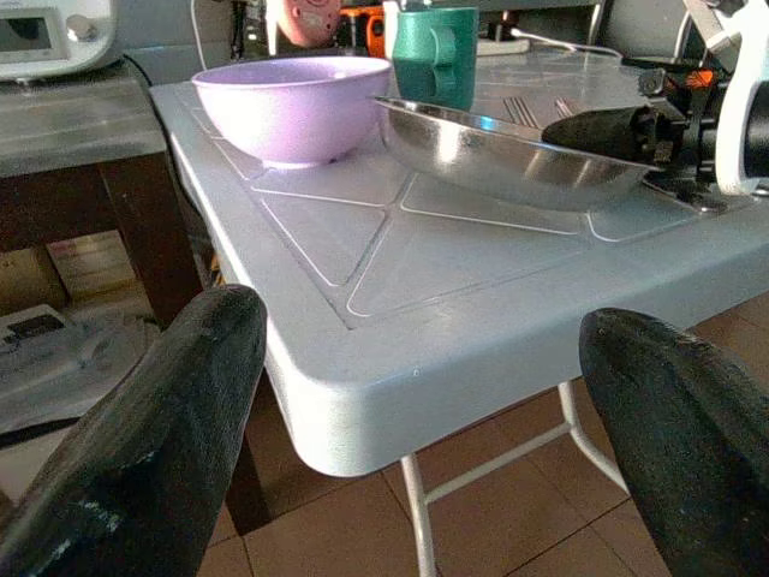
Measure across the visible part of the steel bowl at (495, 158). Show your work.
True size ~ 12.7 cm
Endpoints: (379, 130), (628, 191)
Size in the image = sqrt((628 - 379)**2 + (191 - 130)**2) = 256 px
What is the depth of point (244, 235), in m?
0.270
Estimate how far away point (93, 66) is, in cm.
73.7
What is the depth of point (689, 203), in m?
0.270
